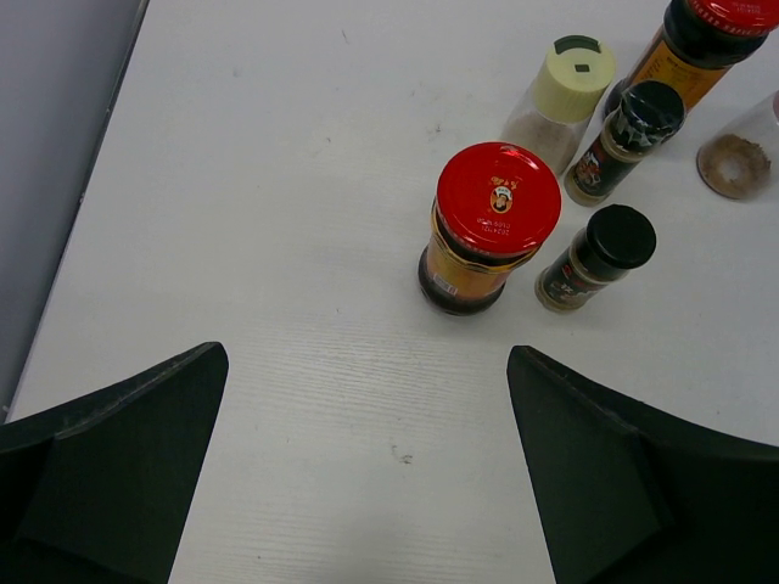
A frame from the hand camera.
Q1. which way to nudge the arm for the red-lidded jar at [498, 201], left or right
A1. right

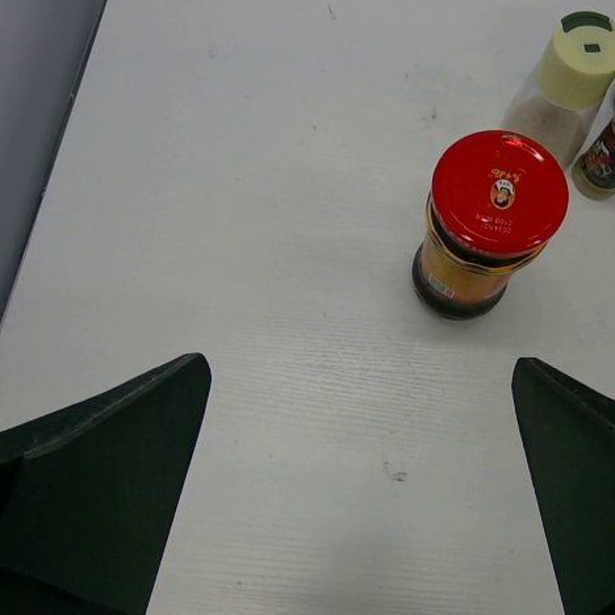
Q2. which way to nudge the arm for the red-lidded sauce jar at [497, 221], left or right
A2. right

